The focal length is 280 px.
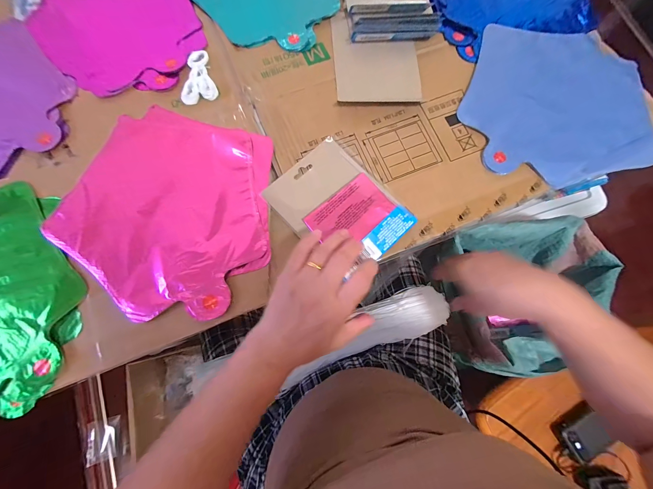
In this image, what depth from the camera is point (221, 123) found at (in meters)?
0.351

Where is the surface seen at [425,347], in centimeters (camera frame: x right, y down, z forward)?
(17.0, 17.6, 47.3)

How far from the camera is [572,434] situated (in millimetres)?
563

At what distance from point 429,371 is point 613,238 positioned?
1636 mm

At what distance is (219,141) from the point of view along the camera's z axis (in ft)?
1.126

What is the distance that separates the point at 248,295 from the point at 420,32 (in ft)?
1.357

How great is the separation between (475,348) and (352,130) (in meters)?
0.478

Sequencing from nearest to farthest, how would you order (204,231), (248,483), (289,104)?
(204,231)
(289,104)
(248,483)

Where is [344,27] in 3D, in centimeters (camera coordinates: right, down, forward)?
(2.6, -31.1, 39.5)

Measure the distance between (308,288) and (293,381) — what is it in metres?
0.274

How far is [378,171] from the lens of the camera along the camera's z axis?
34.2 cm

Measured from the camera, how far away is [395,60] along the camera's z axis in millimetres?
376

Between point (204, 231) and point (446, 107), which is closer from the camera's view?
point (204, 231)

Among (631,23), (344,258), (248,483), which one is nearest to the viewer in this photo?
(344,258)

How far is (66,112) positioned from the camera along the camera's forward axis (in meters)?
0.358

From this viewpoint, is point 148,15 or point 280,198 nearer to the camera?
point 280,198

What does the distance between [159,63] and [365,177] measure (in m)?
0.318

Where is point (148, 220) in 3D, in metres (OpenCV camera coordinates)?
(-0.206, -0.027, 0.318)

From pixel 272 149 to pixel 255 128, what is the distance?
0.040 metres

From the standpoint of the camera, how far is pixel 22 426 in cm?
29.7

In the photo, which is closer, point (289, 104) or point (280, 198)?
point (280, 198)

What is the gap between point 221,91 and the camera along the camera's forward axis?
14.39 inches

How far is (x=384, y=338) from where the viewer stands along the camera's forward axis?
0.476 m
